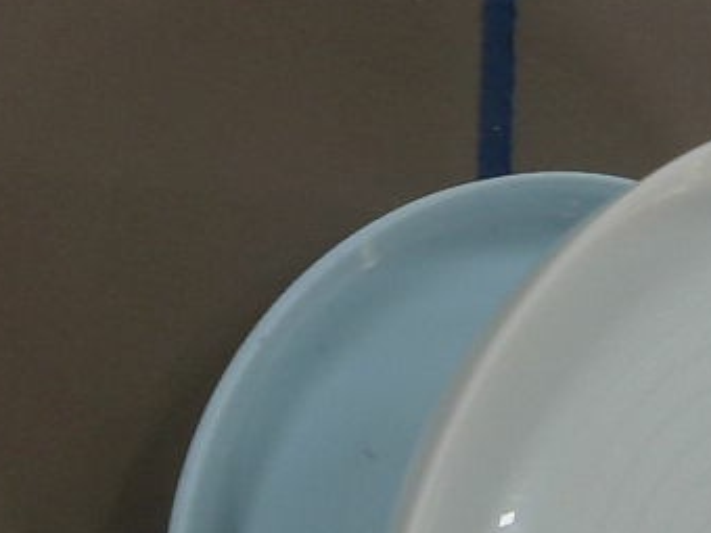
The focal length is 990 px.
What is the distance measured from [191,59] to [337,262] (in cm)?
6.2

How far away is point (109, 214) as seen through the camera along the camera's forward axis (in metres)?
0.229

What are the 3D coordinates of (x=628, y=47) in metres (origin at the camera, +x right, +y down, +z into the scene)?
(0.075, -0.060, 0.270)

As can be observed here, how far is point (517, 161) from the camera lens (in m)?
0.261

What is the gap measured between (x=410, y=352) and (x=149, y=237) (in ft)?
0.223

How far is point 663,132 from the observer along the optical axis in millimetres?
275

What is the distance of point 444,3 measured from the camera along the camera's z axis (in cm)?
25.3

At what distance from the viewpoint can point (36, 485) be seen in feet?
0.741

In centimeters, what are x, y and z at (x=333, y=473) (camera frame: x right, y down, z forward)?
(-0.5, 4.8, 23.6)

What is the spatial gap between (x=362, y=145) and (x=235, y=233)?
0.039 metres

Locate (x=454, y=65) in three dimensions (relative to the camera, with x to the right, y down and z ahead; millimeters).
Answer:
(26, -52, 255)

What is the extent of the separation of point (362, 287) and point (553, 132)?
0.074 metres

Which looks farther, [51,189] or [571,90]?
[571,90]

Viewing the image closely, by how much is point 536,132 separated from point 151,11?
0.105m

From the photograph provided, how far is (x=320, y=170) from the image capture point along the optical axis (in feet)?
0.801

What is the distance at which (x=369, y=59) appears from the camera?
0.811 ft

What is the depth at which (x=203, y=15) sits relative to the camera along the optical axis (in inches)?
9.21

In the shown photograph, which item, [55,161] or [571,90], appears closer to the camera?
[55,161]

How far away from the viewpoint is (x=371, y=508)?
0.786ft

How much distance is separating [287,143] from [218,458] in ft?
0.253
